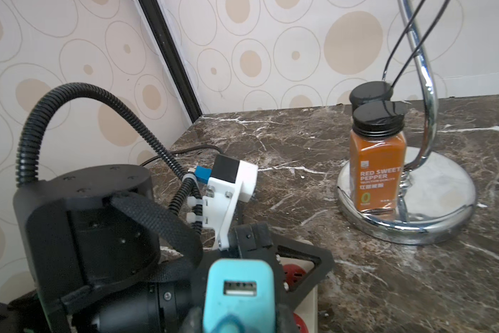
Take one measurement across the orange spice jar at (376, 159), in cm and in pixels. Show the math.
Actual size ≈ 11.0 cm
Opposite edges: (374, 211), (380, 101)
Apparent size = √((380 − 374)² + (211 − 101)²) = 110 px
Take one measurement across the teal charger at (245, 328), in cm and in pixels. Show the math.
Actual size ≈ 2.4 cm
Opposite edges: (203, 328), (275, 328)
Apparent size = 275 − 203 = 72 px
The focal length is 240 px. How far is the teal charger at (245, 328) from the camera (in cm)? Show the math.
Distance from the camera = focal length × actual size / apparent size = 240 × 2.4 / 72 = 8.0 cm
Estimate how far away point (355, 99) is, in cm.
25.2
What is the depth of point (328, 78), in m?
0.523
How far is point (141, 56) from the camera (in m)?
0.586
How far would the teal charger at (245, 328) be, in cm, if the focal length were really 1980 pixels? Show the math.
Distance from the camera = focal length × actual size / apparent size = 1980 × 2.4 / 72 = 66.0 cm
